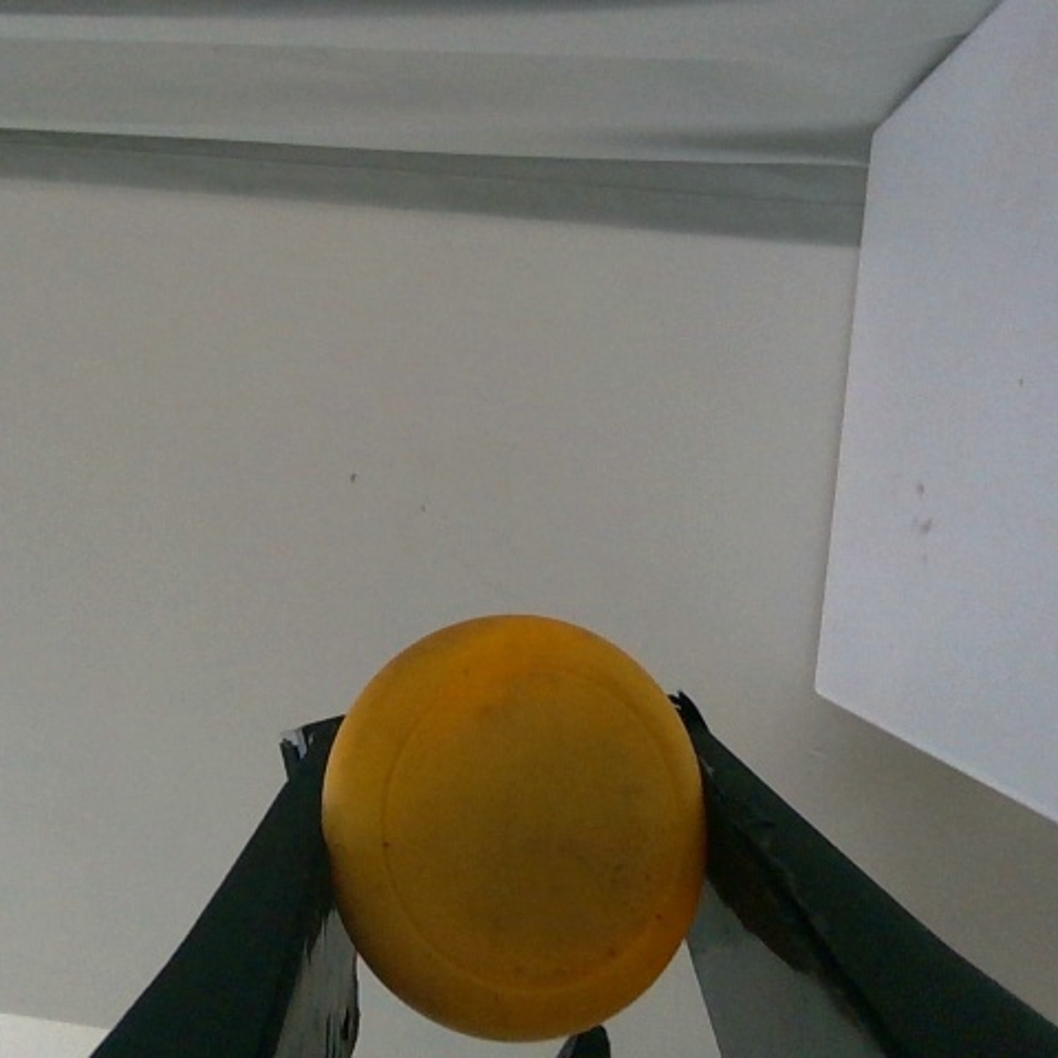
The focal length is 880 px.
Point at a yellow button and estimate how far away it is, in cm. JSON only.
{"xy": [514, 803], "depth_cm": 7.9}
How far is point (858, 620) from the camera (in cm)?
67.7
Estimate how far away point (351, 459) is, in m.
0.789
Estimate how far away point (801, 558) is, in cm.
75.5
